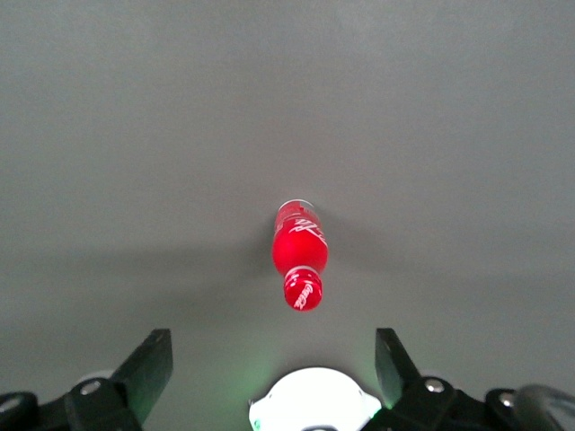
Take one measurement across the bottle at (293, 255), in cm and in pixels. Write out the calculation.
Actual size ~ 4.8 cm
Edge pixels: (272, 255), (327, 255)
Size in the image = 327 - 272 = 55 px
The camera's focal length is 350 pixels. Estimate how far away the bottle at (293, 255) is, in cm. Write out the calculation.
Distance from the camera = focal length * actual size / size in the image = 350 * 4.8 / 55 = 30.5 cm
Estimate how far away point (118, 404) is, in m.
0.098
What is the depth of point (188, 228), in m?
0.419
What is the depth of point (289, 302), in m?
0.243
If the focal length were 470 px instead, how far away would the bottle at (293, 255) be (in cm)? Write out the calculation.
Distance from the camera = focal length * actual size / size in the image = 470 * 4.8 / 55 = 41.0 cm
